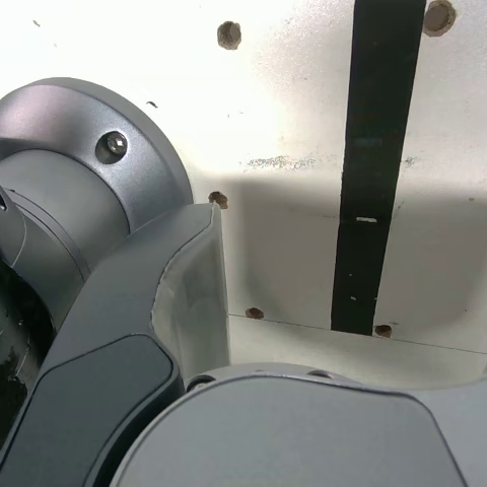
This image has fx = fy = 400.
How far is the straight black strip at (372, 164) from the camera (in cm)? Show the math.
True size ≈ 2.0 cm
Endpoints: (344, 161), (399, 168)
Size in pixels = √((399 − 344)² + (168 − 161)²) = 55 px
Depth = focal length × true size / size in pixels = 400 × 2.0 / 55 = 14.5 cm
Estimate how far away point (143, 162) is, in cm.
15.8
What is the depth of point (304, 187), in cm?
16.0
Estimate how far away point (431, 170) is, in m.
0.14
